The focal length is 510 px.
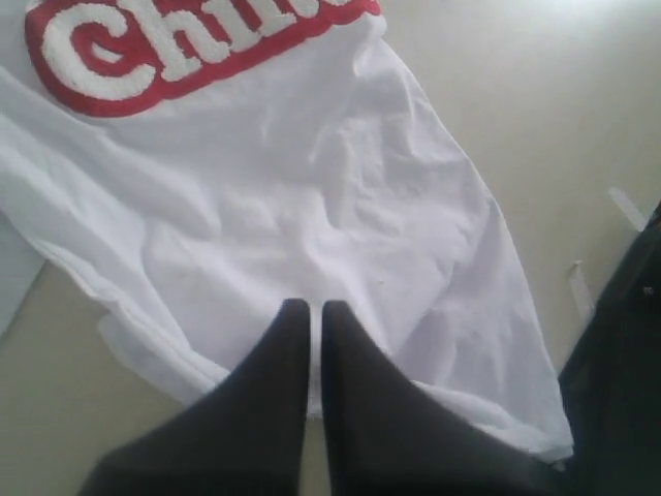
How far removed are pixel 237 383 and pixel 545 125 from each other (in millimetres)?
485

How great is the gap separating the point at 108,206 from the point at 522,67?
0.399m

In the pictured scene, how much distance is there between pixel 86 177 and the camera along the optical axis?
32.4cm

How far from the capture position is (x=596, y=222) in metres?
0.490

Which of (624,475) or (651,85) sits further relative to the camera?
(651,85)

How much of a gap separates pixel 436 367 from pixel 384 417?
1.107ft

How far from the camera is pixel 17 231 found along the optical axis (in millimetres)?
307

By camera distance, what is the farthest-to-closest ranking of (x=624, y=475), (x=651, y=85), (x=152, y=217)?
(x=651, y=85) > (x=624, y=475) > (x=152, y=217)

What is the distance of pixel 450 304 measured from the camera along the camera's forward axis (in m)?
0.408

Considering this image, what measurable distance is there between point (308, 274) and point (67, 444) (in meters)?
0.177

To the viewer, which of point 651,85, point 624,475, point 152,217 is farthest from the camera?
point 651,85

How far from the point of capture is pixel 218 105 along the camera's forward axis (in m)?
0.355

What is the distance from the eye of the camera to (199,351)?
0.329 m

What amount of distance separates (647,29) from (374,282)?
47.5 cm

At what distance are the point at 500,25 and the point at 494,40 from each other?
0.021 meters

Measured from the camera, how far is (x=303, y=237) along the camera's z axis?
370 millimetres

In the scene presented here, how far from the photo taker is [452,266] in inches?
16.39

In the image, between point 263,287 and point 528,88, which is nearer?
point 263,287

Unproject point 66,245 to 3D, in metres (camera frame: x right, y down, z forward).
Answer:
(-0.161, 0.013, 0.315)

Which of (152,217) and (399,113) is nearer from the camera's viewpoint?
(152,217)

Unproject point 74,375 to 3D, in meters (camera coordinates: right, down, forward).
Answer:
(-0.148, 0.088, 0.300)

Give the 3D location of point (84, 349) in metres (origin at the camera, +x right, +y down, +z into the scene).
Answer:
(-0.145, 0.074, 0.305)

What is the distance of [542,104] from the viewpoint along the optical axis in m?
0.500
